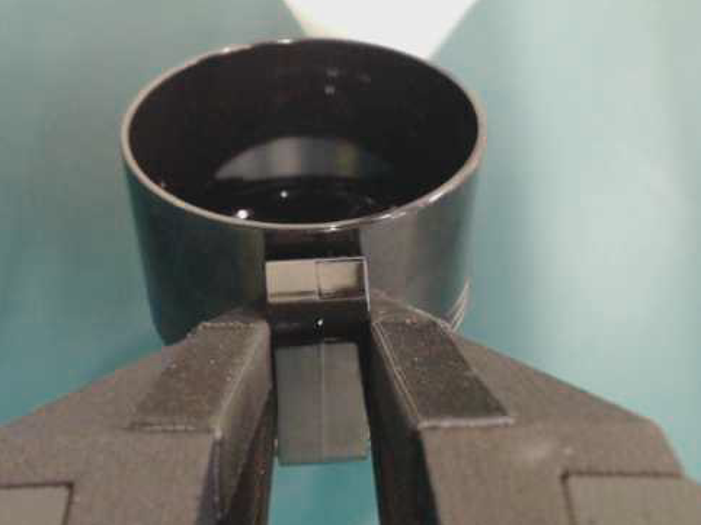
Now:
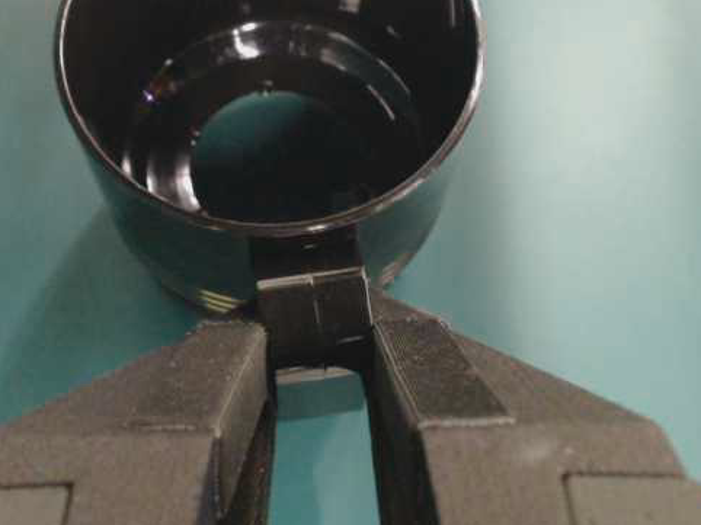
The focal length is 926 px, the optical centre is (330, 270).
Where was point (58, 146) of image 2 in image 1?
[134, 315]
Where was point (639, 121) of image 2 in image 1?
[650, 303]
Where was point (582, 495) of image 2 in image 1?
on the gripper
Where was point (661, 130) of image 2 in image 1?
[670, 312]
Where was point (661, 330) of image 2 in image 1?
hidden
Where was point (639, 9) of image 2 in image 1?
[648, 203]
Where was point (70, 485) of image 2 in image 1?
on the gripper
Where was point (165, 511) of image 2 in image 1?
on the gripper
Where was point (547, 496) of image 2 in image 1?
on the gripper
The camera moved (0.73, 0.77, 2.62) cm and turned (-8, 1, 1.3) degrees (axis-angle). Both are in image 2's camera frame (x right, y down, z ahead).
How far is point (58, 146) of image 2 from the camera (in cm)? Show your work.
In image 1: (134, 315)
Lens distortion: small
With the camera's turn undone = (134, 315) rotated by (8, -1, -1.3) degrees = (116, 190)
Shift in x = 116 − 58 = 58 px
Pixels from centre = 116 − 330 = -214 px
Depth = (focal length × move right − pixels from centre × move ahead) / shift = (926 × 0.73 − (-214) × 2.62) / 58 = (675.98 − (-560.68)) / 58 = 1236.66 / 58 = 21.3 cm
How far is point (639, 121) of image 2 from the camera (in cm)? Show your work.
In image 1: (650, 303)
Lens distortion: small
With the camera's turn undone = (650, 303) rotated by (8, -1, -1.3) degrees = (633, 166)
Shift in y = 166 − 121 = 45 px
Pixels from centre = 166 − 270 = -104 px
Depth = (focal length × move down − pixels from centre × move ahead) / shift = (926 × 0.77 − (-104) × 2.62) / 45 = (713.02 − (-272.48)) / 45 = 985.5 / 45 = 21.9 cm
